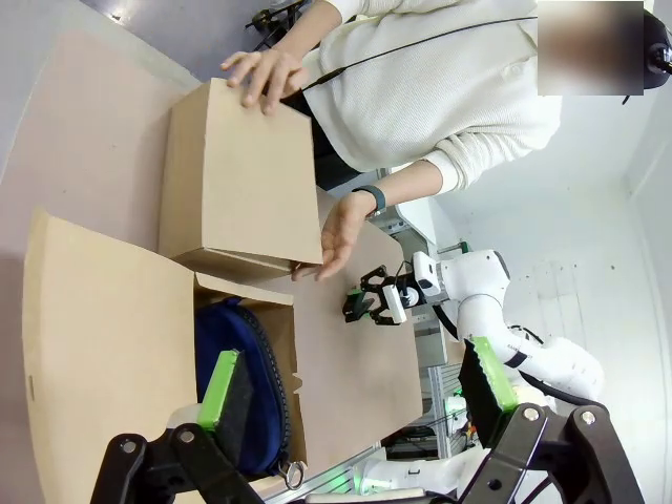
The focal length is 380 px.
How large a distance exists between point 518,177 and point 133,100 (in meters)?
3.02

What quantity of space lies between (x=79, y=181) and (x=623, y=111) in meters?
3.05

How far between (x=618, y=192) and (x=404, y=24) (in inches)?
126.04

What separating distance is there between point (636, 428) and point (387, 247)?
294.2cm

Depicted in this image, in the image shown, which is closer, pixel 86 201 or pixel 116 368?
pixel 116 368

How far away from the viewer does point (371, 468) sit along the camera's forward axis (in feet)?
3.28

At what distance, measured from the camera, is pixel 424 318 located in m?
2.08

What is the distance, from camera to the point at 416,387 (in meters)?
1.15

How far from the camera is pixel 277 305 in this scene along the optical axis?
1.682 feet

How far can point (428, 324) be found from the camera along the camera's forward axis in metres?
2.07

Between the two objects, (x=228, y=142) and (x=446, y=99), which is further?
(x=446, y=99)

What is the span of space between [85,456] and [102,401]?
44 mm

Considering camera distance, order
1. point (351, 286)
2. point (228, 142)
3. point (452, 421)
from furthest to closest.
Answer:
point (452, 421), point (351, 286), point (228, 142)

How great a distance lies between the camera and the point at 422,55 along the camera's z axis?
694 millimetres

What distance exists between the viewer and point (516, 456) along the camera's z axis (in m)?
0.07

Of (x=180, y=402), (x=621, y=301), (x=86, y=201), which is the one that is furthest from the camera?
(x=621, y=301)

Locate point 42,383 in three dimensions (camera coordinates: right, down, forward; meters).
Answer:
(-0.182, 0.078, 0.176)

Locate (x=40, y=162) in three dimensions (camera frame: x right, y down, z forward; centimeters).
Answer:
(-31.3, -10.1, 30.7)

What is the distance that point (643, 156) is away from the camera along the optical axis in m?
2.33

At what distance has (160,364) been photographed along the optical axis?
29.9 centimetres

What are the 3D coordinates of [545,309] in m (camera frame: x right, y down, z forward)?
(1.802, 0.444, 2.924)

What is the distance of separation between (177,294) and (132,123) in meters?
0.25

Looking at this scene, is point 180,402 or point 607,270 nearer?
point 180,402
